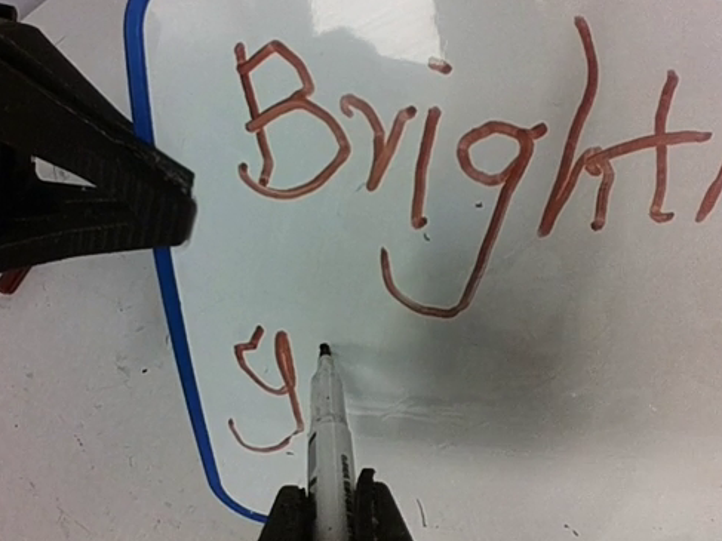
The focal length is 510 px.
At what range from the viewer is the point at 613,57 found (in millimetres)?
91

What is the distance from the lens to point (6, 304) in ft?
0.98

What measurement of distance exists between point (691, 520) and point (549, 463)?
0.07 metres

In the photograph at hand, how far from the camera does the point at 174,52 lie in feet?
0.36

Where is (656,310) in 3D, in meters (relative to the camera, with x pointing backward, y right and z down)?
(-0.116, 0.075, 0.011)

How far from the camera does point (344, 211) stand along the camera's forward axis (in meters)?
0.12

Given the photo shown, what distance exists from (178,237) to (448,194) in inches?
2.84

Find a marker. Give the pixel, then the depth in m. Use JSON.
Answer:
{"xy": [329, 435], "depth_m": 0.108}

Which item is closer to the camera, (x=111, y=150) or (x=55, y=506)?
(x=111, y=150)

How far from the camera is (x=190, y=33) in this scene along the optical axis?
0.11 metres

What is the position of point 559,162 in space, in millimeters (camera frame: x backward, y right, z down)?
(-105, 44, -23)

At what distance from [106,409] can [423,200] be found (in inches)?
9.05

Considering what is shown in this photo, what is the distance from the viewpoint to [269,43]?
10.6cm

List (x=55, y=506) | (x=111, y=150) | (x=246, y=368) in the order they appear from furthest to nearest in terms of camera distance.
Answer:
(x=55, y=506)
(x=246, y=368)
(x=111, y=150)

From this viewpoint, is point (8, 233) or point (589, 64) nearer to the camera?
point (589, 64)

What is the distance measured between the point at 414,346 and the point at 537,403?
40 mm

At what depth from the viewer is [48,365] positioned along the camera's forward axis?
10.71 inches

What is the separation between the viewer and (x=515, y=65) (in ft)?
0.32
